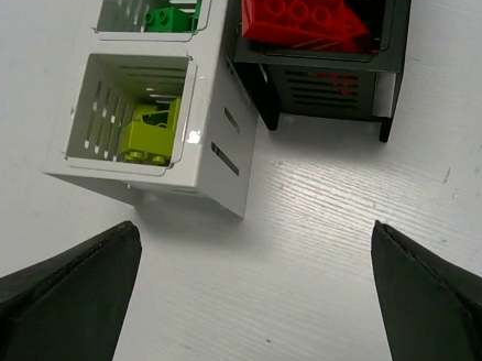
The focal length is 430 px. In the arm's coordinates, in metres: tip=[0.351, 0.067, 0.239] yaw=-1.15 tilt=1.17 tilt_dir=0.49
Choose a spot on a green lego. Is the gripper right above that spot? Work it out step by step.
Green lego: pixel (166, 19)
Going straight down, the gripper lands at: (311, 277)
Error right in the picture ≈ -0.106 m
Error up in the picture ≈ 0.201 m
Picture right, in the arm's axes = (cos(yaw), sin(yaw)) = (cos(-1.15), sin(-1.15)) = (0.408, -0.913)
Picture up, in the arm's axes = (-sin(yaw), cos(yaw)) = (0.913, 0.408)
Move = error right × picture right + error up × picture up = -0.106 × (0.408, -0.913) + 0.201 × (0.913, 0.408) = (0.140, 0.179) m
New position = tip + move = (0.351, 0.067) + (0.140, 0.179) = (0.491, 0.246) m
Length of the move = √(0.140² + 0.179²) = 0.227 m
Lined up (within 0.02 m)? 0.227 ≥ 0.02, so no
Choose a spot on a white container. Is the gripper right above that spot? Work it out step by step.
White container: pixel (122, 68)
Going straight down, the gripper lands at: (311, 277)
Error right in the picture ≈ -0.123 m
Error up in the picture ≈ 0.141 m
Picture right, in the arm's axes = (cos(yaw), sin(yaw)) = (cos(-1.15), sin(-1.15)) = (0.408, -0.913)
Picture up, in the arm's axes = (-sin(yaw), cos(yaw)) = (0.913, 0.408)
Move = error right × picture right + error up × picture up = -0.123 × (0.408, -0.913) + 0.141 × (0.913, 0.408) = (0.079, 0.170) m
New position = tip + move = (0.351, 0.067) + (0.079, 0.170) = (0.430, 0.237) m
Length of the move = √(0.079² + 0.170²) = 0.187 m
Lined up (within 0.02 m)? 0.187 ≥ 0.02, so no
